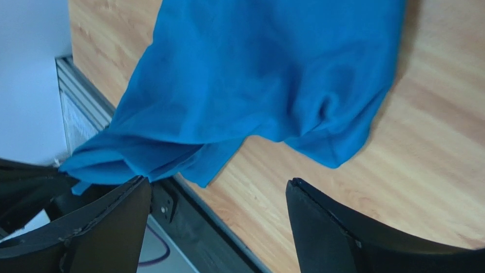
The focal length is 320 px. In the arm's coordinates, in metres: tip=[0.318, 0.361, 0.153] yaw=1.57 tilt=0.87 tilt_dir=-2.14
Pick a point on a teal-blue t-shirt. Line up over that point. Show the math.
Teal-blue t-shirt: at (276, 63)
Going straight down, the gripper lands at: (340, 110)
Gap right in the picture ~ -0.057 m
Gap up in the picture ~ 0.027 m
Picture right, in the arm's axes = (cos(yaw), sin(yaw)) = (cos(1.57), sin(1.57)) = (0.001, 1.000)
Picture up, in the arm's axes = (-sin(yaw), cos(yaw)) = (-1.000, 0.001)
Move = gap right * picture right + gap up * picture up = -0.057 * (0.001, 1.000) + 0.027 * (-1.000, 0.001) = (-0.027, -0.057) m
Goal = tip + move = (0.318, 0.361) + (-0.027, -0.057) = (0.291, 0.304) m
Length of the move = sqrt((-0.027)**2 + (-0.057)**2) = 0.063 m
Lined up to begin with (within 0.02 m)? 0.063 >= 0.02, so no
